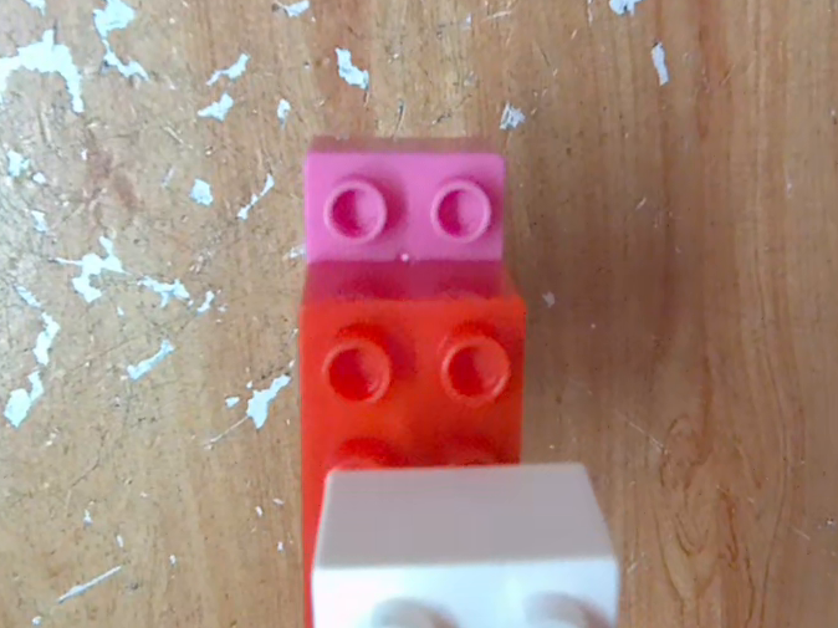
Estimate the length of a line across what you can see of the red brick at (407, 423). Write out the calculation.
True span ≈ 3.1 cm
Endpoints: (301, 423), (521, 423)
Apparent span = 521 - 301 = 220 px
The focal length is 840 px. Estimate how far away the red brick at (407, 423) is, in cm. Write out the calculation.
Distance = focal length · true span / apparent span = 840 · 3.1 / 220 = 11.8 cm
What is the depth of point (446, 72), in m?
0.222
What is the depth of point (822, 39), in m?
0.233
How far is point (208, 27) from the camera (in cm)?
21.2
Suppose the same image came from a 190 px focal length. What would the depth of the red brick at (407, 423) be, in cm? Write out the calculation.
Distance = focal length · true span / apparent span = 190 · 3.1 / 220 = 2.7 cm
